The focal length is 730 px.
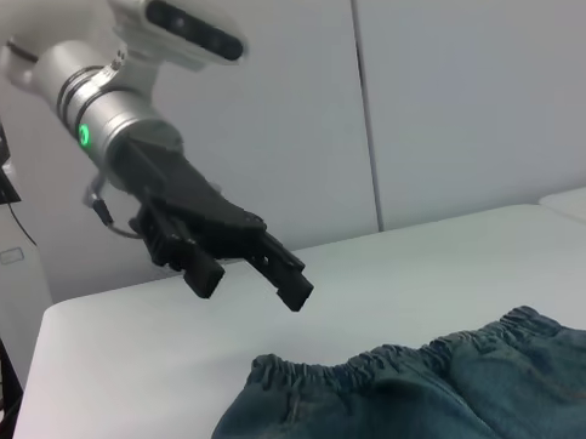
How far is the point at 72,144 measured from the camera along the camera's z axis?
82.1 cm

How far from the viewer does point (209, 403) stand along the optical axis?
54.6 centimetres

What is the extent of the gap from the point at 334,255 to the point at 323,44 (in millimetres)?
241

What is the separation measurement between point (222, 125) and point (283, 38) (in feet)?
0.390

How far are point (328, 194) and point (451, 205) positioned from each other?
0.538ft

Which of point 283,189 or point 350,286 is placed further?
point 283,189

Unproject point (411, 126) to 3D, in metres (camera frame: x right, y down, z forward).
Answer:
(0.145, -0.113, 0.891)

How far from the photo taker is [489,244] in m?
0.796

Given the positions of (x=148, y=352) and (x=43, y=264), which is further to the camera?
(x=43, y=264)

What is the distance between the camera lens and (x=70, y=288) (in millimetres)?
866

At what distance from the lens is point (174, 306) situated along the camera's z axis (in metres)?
0.766

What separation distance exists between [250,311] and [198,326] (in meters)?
0.052

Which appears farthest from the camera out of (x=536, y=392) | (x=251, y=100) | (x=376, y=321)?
(x=251, y=100)

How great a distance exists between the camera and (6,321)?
1.584m

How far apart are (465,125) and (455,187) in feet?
0.256

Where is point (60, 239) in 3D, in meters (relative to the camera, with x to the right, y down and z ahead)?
(-0.262, 0.023, 0.847)

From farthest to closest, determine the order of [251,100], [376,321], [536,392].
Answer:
1. [251,100]
2. [376,321]
3. [536,392]

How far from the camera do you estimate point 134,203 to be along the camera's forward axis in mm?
856

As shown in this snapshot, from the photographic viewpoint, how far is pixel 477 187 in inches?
36.63

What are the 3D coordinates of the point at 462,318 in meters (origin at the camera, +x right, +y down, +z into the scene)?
(0.145, 0.084, 0.619)

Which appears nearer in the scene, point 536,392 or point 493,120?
point 536,392

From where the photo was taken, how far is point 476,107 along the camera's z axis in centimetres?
90.3

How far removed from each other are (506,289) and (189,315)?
30.7 centimetres
